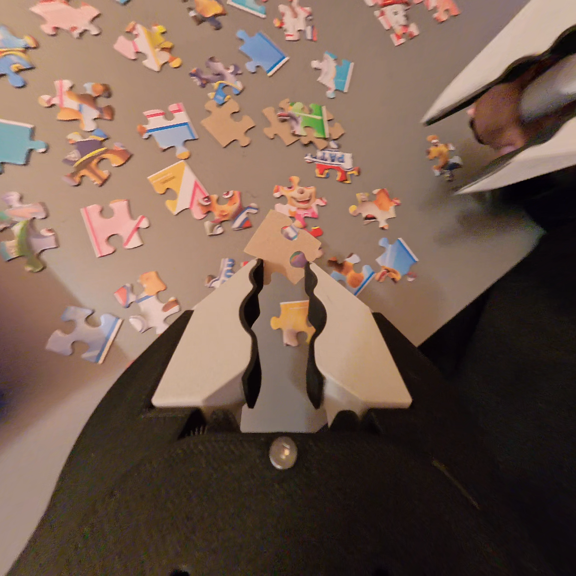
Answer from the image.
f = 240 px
I'm checking: the spot at pixel x=445, y=52 further than 200 mm from the camera? (Y/N)
Y
I'm checking: the grey bench near x=389, y=124 further than 200 mm from the camera? (Y/N)
Y
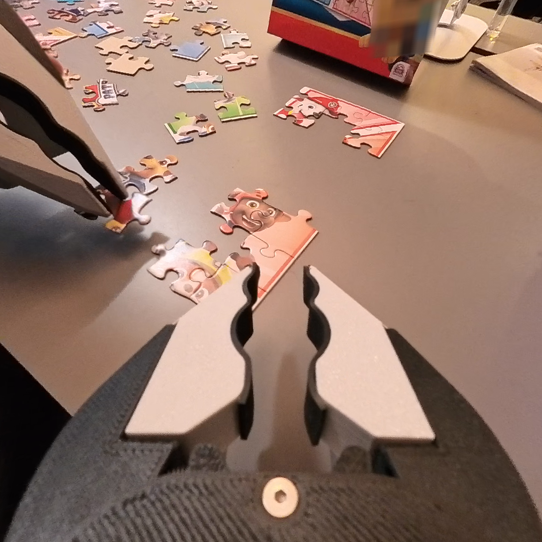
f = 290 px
I'm checking: the spot at pixel x=18, y=178 further than 74 mm from the camera? (Y/N)
Y
I'm checking: the puzzle box near x=330, y=19 further than 200 mm from the camera? (Y/N)
Y
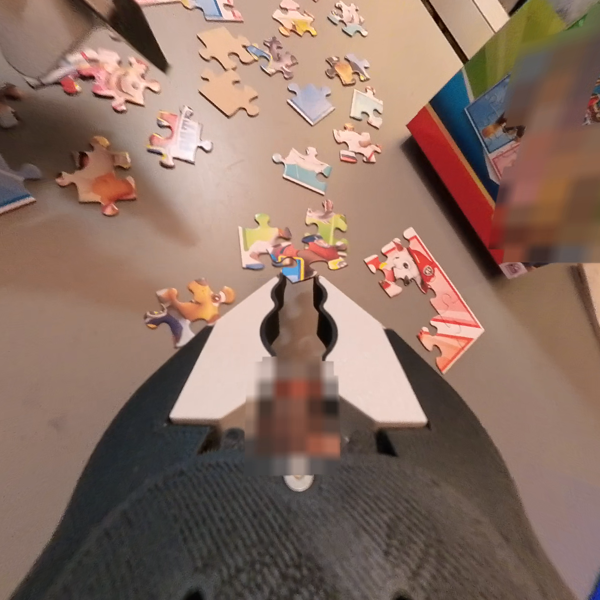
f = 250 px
I'm checking: the grey table near x=97, y=357 further than 80 mm from the camera? (Y/N)
Y
I'm checking: the spot at pixel x=464, y=250 further than 100 mm from the camera? (Y/N)
Y
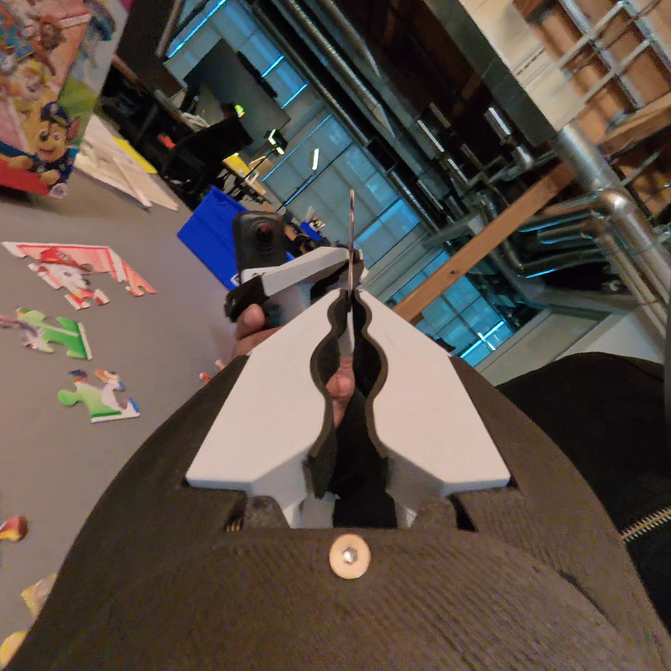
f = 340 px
I'm checking: the grey table near x=161, y=359 further than 130 mm from the camera? (Y/N)
Y
I'm checking: the colourful puzzle box near x=17, y=75 further than 400 mm from the camera? (Y/N)
N
